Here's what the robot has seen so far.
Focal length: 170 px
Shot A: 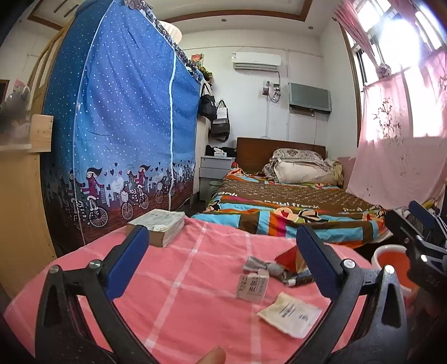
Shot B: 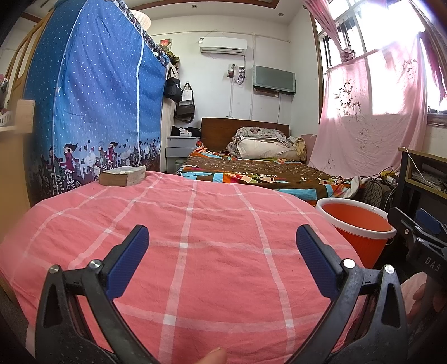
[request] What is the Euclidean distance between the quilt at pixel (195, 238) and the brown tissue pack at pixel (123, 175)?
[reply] 0.27 m
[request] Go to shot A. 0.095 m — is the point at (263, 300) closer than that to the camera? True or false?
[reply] false
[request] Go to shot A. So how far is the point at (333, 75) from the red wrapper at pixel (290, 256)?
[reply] 2.93 m or so.
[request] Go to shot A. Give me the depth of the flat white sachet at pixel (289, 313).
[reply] It's 0.14 m away.
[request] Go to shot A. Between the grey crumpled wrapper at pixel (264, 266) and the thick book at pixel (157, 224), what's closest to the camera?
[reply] Pretty sure it's the grey crumpled wrapper.
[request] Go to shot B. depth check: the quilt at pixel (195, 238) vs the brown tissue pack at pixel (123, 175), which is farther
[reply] That would be the brown tissue pack.
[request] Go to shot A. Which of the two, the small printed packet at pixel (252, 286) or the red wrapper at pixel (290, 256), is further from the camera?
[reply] That's the red wrapper.
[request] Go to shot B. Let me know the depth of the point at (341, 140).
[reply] I'd estimate 1.34 m.
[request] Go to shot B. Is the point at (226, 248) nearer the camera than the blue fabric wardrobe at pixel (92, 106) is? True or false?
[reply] true
